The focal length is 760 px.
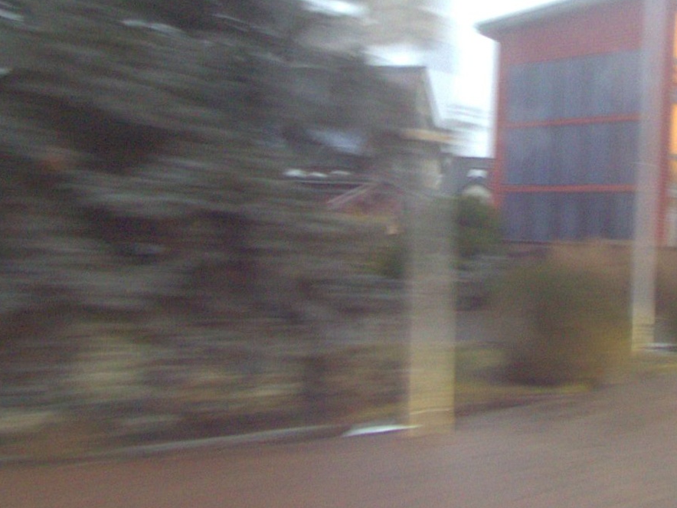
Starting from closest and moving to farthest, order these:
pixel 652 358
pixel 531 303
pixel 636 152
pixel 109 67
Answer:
pixel 109 67
pixel 531 303
pixel 652 358
pixel 636 152

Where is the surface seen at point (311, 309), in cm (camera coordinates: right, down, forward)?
(-32, 68, 964)

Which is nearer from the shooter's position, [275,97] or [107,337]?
[107,337]

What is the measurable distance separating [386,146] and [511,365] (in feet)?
8.90

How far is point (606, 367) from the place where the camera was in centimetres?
771

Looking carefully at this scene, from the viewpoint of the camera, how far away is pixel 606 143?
2441 centimetres

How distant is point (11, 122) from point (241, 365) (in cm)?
284

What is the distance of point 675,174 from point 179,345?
21.4m

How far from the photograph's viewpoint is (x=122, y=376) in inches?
262

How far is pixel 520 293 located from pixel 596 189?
702 inches

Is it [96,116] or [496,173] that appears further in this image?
[496,173]

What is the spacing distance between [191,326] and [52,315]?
123 centimetres

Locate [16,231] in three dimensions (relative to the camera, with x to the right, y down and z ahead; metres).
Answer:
(-2.72, -0.19, 6.80)

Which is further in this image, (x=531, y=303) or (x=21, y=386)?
(x=531, y=303)

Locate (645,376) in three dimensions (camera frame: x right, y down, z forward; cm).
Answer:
(349, 134, 831)

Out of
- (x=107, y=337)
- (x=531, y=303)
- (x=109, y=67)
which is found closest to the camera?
(x=109, y=67)

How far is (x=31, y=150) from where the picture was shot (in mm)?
6455

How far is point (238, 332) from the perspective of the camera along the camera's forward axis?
764cm

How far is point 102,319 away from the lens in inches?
273

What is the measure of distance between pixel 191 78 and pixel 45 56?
1.49 meters

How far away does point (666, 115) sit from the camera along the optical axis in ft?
76.7

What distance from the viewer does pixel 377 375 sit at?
290 inches

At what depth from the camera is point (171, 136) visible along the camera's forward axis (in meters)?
7.35
